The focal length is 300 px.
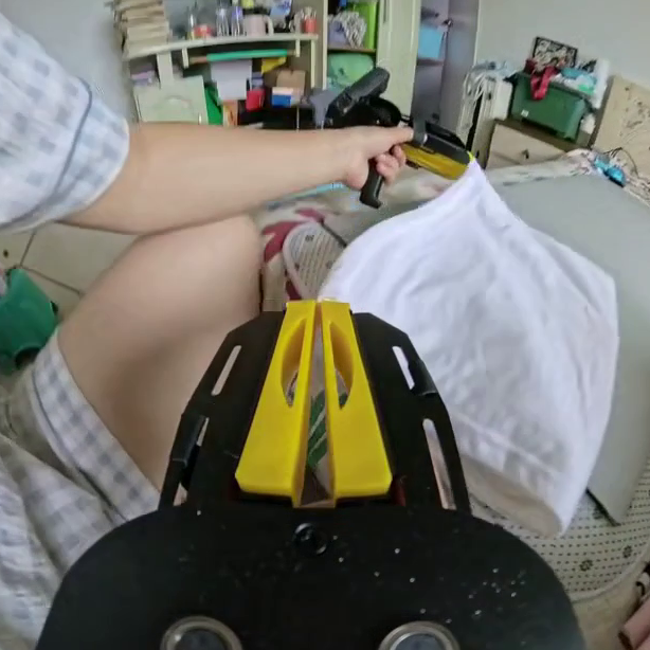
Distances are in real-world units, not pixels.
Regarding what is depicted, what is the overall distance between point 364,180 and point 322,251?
4.25 inches

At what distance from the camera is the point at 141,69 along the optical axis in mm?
1242

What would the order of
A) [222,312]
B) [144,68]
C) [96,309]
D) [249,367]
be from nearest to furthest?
[249,367] < [96,309] < [222,312] < [144,68]

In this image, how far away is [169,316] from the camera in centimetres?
28.1

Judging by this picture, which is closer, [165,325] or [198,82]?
[165,325]

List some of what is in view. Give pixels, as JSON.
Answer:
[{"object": "white short sleeve", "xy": [486, 324]}, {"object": "grey board", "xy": [624, 260]}]

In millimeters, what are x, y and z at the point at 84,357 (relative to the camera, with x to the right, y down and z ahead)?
(-232, 34, 231)

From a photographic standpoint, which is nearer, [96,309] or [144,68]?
[96,309]

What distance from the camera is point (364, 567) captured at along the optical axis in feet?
0.136

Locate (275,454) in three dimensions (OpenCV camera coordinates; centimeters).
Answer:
(-1.1, 3.0, 6.6)

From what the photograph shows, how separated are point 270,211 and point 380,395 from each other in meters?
0.445

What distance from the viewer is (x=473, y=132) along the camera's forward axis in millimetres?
1783

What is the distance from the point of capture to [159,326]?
0.274 metres

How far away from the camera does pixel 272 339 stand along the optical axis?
99 mm

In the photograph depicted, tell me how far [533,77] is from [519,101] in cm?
21.5

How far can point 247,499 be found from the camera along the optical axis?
6.0 centimetres

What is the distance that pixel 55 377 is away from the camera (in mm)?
217

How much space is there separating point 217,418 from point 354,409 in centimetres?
3.6
